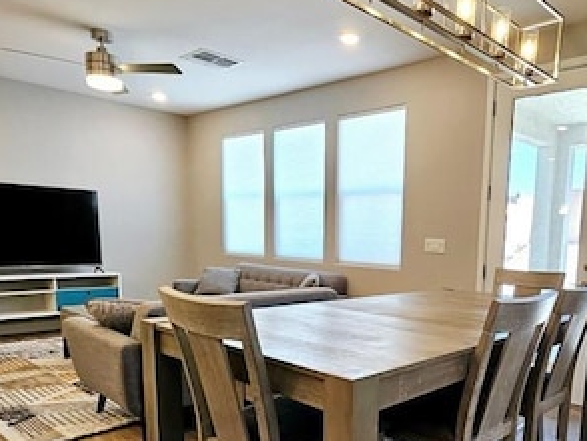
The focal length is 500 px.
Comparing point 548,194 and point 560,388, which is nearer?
point 560,388

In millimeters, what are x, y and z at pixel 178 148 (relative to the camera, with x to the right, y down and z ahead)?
(-1394, -869, 7557)

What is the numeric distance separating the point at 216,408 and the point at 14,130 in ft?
18.8

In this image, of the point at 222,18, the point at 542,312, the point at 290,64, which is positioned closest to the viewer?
the point at 542,312

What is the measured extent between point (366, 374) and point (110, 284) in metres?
5.82

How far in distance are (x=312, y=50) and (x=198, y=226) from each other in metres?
3.54

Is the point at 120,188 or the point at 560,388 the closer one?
the point at 560,388

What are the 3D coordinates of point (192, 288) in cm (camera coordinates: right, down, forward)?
(-106, 83, 607)

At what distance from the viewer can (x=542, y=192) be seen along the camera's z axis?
3.50 m

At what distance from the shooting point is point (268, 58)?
15.9ft

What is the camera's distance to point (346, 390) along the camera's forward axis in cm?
116

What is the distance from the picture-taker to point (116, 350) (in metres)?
3.05

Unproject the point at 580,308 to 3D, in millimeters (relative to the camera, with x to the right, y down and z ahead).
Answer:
(1163, 348, 1792)

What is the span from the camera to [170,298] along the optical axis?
155 cm

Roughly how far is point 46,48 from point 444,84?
11.2 ft

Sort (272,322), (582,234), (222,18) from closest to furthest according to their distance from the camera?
(272,322)
(582,234)
(222,18)

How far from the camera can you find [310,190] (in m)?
5.71

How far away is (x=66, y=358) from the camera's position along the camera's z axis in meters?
5.00

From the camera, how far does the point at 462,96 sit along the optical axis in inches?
161

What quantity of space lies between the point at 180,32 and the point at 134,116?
116 inches

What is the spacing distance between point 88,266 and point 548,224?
5.30 m

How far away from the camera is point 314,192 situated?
566cm
